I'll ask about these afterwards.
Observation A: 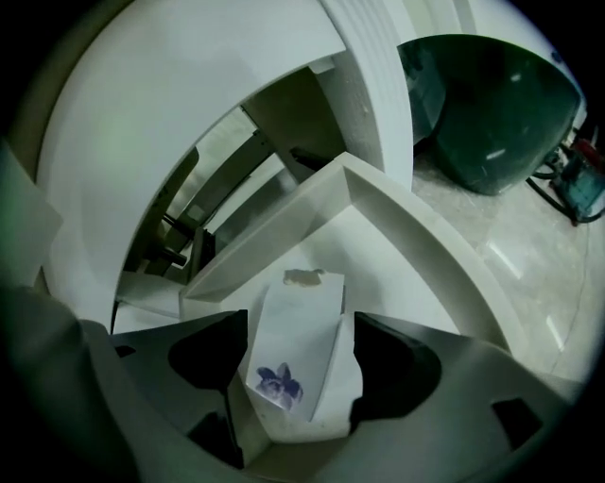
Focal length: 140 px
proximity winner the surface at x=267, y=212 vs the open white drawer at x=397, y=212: the open white drawer at x=397, y=212
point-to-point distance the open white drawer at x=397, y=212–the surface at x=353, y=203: 6.3 centimetres
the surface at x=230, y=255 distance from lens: 13.3 centimetres
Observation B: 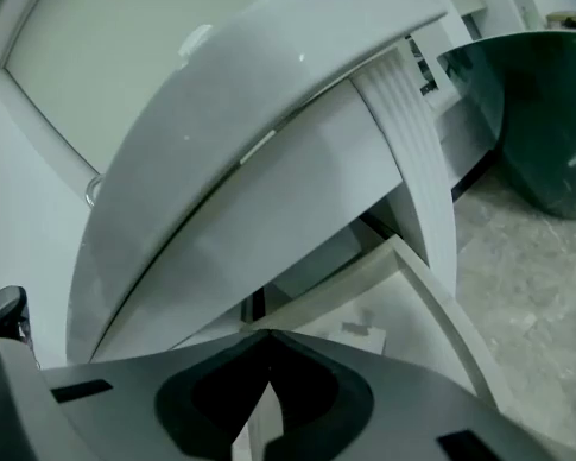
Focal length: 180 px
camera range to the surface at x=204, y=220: 12.7 centimetres
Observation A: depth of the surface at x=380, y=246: 12.5 centimetres
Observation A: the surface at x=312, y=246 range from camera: 15.5 centimetres
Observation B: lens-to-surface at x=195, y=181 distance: 7.8 centimetres
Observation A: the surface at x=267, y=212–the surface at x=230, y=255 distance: 5.7 centimetres
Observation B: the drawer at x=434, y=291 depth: 13.5 centimetres
